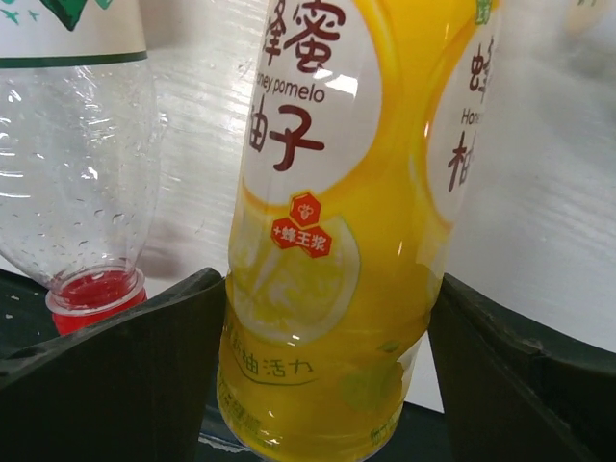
<question>Camera-wise, point (510, 150) or point (378, 70), which is closer?</question>
<answer>Point (378, 70)</answer>
<question>Work out how far point (92, 117) is from the camera's viewpoint. Use centimeters.</question>
<answer>11.5 centimetres</answer>
<question>i need the depth for point (174, 88)
Use centimeters.</question>
<answer>15.6 centimetres</answer>
<question>Point (82, 190) is how far from the camera, in centimeters?</question>
<answer>12.2 centimetres</answer>
<question>From where this photo was taken, how far away is point (360, 397), in centimeters?</question>
<answer>11.4 centimetres</answer>
<question>Point (314, 416) — depth, in centimeters?</question>
<answer>11.4 centimetres</answer>
